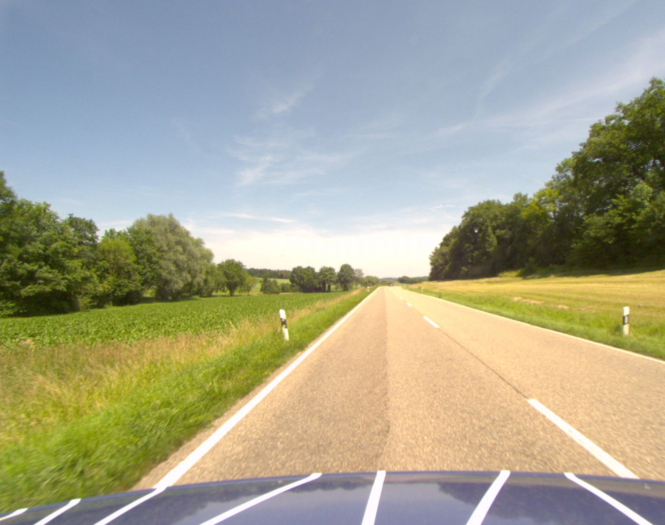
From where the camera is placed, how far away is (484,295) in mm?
29113

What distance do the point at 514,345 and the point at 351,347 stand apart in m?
4.28

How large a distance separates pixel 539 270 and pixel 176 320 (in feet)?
168

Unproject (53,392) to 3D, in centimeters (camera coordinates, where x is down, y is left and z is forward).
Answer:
(234, 479, 713)

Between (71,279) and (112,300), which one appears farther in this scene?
(112,300)

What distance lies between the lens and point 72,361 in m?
11.4

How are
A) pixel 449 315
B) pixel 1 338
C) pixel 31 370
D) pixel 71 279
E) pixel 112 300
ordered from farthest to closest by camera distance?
pixel 112 300 > pixel 71 279 > pixel 1 338 > pixel 449 315 > pixel 31 370

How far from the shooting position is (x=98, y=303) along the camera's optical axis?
242 ft

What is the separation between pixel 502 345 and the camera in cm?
891

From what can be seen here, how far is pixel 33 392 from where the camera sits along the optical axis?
23.6ft

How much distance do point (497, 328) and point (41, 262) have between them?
60.3 metres

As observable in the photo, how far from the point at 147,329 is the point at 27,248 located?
37.3 metres

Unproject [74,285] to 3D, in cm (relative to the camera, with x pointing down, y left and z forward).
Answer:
(367, 3649, 5969)

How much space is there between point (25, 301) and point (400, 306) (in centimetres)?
5269

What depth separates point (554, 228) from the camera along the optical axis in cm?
6219

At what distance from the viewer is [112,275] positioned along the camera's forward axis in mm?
78627

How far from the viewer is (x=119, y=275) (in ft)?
270

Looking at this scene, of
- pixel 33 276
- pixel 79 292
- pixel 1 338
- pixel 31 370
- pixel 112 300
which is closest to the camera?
pixel 31 370

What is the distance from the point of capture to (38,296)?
56.3 meters

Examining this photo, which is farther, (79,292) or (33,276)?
(79,292)

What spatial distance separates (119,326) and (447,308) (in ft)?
76.9

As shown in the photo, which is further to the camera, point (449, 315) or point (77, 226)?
point (77, 226)

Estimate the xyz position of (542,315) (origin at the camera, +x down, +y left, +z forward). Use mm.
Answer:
(2513, -10250, 16107)
